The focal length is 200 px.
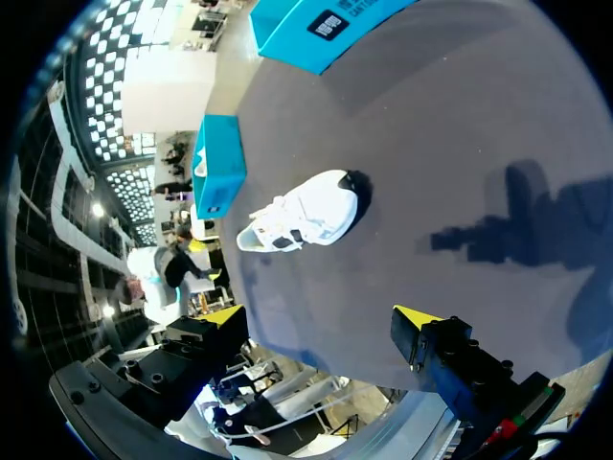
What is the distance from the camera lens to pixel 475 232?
0.188m

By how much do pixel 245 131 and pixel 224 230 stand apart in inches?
20.04

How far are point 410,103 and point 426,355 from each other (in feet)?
0.939

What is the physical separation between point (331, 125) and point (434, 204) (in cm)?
22.6

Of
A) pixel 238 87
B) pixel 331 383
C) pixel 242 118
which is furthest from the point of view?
pixel 238 87

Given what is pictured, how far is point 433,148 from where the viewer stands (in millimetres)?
209

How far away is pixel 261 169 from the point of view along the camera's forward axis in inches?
21.15

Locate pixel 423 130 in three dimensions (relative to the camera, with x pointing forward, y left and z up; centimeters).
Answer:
(21.2, -13.5, 13.6)

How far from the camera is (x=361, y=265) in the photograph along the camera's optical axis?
0.331m

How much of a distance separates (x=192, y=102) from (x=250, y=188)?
20.258 feet

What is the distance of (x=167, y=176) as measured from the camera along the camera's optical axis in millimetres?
5750

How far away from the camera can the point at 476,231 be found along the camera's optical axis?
0.187m

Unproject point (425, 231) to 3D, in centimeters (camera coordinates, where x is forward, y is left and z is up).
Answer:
(23.9, -13.9, 0.5)

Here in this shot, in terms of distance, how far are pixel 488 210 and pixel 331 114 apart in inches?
11.75

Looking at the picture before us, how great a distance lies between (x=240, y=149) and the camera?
0.632m

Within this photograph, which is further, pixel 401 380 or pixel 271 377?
pixel 271 377

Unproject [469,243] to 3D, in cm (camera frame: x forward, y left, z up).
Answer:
(19.5, -18.2, -1.0)

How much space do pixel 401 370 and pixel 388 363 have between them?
31 mm

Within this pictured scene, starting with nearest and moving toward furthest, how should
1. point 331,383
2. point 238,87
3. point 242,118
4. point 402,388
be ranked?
point 402,388, point 242,118, point 331,383, point 238,87

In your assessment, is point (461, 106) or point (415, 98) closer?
point (461, 106)

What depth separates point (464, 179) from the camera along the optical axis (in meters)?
0.189

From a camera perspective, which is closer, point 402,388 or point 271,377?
point 402,388

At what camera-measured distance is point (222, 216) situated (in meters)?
0.878
